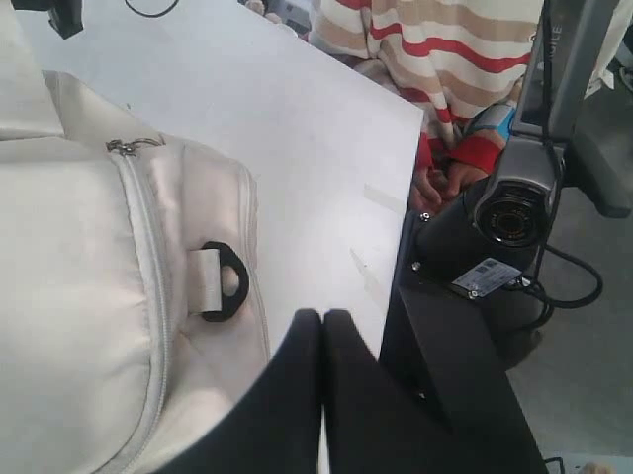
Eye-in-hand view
Query: Let me know the depth of the person near (445, 50). I need it in centimetres.
Result: 67.5 cm.
Query: Is the surface at (172, 250) in front of the surface at (472, 174), as seen from the camera? Reply YES or NO.
Result: YES.
Query: distance camera the surface at (146, 380)
I need it in centimetres.
Result: 20.5 cm.
Query: Which is the closer of the two, the surface at (542, 178) or the surface at (51, 96)?
Result: The surface at (51, 96).
